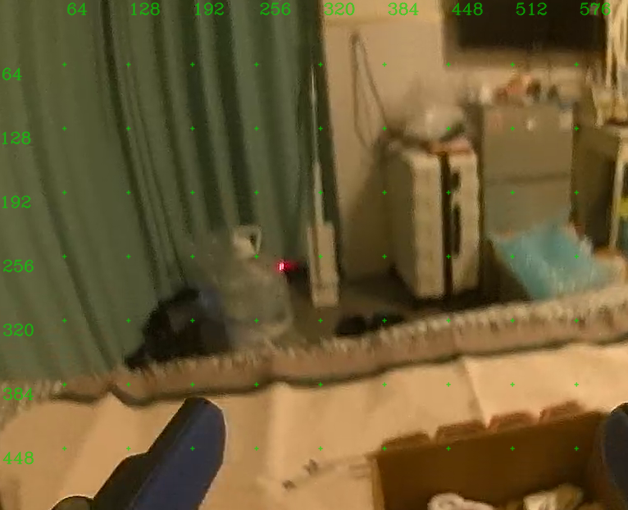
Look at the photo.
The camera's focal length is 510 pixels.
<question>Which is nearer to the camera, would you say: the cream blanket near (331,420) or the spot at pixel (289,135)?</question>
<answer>cream blanket near (331,420)</answer>
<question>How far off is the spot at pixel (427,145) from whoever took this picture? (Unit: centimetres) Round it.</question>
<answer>181</answer>
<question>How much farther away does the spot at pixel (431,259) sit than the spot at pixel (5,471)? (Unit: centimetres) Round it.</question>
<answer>140</answer>
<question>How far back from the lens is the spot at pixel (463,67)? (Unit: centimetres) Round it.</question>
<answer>199</answer>
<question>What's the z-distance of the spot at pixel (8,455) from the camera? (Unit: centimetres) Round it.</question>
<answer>53</answer>
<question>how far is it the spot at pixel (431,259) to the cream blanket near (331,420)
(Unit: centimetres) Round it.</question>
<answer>142</answer>
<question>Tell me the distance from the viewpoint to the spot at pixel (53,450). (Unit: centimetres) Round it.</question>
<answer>54</answer>
